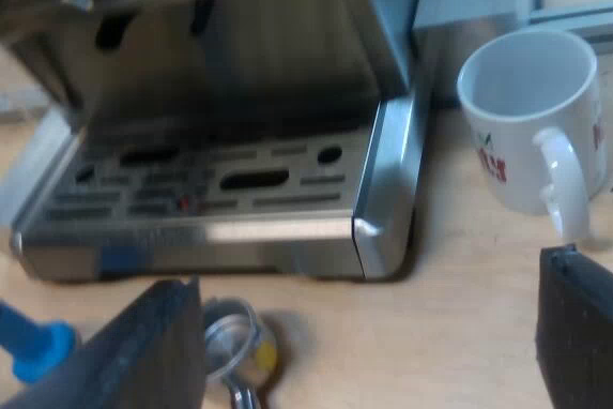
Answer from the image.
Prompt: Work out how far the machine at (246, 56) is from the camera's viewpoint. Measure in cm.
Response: 48.1 cm, roughly.

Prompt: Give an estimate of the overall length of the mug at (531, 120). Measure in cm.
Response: Estimated 12.0 cm.

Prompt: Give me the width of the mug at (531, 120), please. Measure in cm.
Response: About 7.8 cm.

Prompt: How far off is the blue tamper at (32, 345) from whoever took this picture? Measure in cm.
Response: Its depth is about 46.7 cm.

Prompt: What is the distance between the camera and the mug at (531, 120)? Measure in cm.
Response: Estimated at 36.8 cm.

